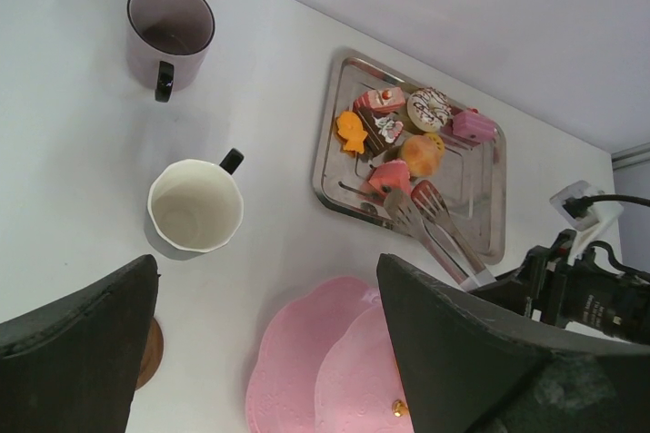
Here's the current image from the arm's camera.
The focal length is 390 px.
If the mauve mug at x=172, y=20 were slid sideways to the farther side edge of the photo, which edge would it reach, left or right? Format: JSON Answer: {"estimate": "right"}
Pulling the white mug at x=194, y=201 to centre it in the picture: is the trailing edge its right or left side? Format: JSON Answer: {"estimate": "left"}
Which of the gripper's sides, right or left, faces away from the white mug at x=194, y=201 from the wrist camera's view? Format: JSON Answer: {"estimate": "right"}
